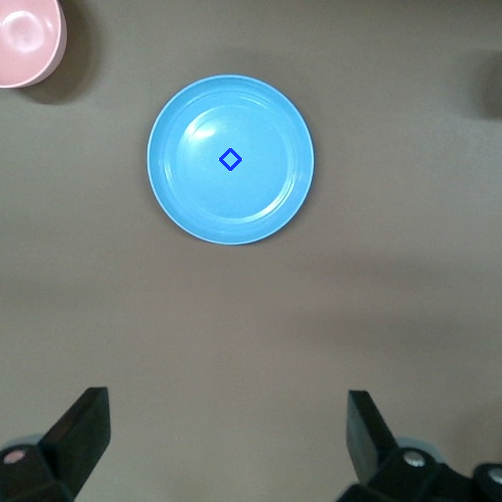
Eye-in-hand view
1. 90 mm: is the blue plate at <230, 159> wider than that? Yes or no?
Yes.
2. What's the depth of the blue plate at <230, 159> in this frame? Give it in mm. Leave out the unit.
498
